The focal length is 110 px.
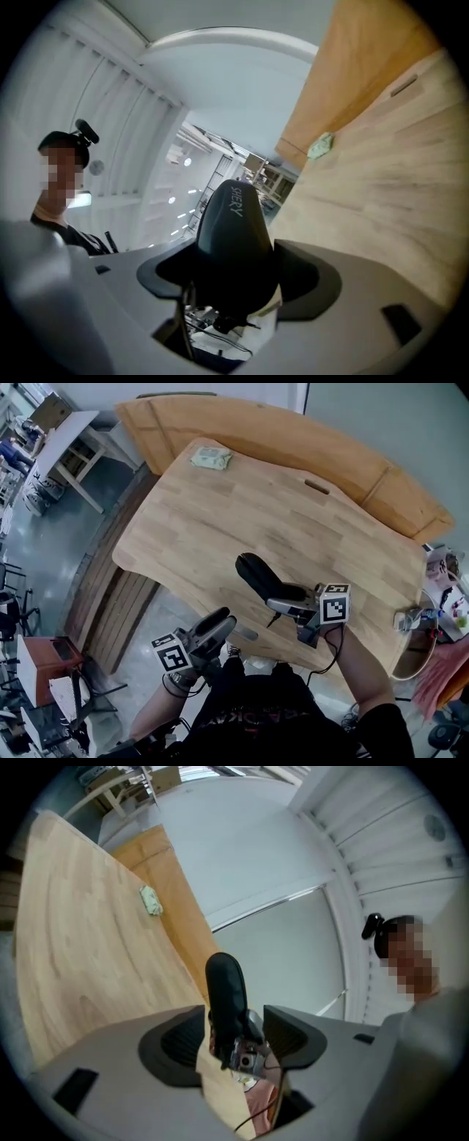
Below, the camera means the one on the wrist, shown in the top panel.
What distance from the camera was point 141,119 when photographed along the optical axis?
1235 millimetres

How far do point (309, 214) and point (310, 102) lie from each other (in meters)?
0.564

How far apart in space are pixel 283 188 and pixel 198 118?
2247 millimetres

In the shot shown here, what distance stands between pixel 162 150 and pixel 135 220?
63.53 inches

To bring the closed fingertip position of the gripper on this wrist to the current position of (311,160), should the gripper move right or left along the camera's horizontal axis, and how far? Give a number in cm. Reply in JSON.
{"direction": "right", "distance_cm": 51.4}

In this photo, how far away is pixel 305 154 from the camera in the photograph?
0.970 m

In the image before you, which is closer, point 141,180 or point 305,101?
point 305,101

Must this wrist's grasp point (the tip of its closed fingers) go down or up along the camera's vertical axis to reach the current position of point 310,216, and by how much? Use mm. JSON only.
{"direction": "down", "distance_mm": 68}

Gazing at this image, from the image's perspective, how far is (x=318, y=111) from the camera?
17.59 inches

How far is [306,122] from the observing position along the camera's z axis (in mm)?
587

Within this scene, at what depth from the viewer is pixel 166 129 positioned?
1606 mm

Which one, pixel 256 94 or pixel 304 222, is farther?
pixel 256 94

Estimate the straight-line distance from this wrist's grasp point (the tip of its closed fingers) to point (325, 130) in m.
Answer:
0.819

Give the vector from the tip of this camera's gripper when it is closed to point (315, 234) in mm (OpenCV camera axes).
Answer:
(264, 102, 181)

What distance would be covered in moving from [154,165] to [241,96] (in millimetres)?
1752

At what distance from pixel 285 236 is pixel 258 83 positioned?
0.917 m

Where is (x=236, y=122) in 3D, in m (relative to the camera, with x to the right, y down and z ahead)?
(0.028, -0.830, 1.343)

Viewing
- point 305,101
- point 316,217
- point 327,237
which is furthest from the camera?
point 305,101

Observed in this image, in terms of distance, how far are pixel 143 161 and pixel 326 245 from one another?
96.21 inches

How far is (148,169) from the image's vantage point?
1703mm

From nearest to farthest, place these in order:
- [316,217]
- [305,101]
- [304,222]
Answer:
[316,217], [304,222], [305,101]

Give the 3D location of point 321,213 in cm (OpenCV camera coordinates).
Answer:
(29.8, 9.8, 31.5)

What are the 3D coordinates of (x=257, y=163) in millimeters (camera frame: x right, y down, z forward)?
(473, -430, 2190)

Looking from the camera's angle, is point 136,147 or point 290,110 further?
point 136,147

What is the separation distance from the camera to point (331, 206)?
0.916 ft

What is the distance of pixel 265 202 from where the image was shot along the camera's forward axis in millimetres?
2414

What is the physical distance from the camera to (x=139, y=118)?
1198 mm
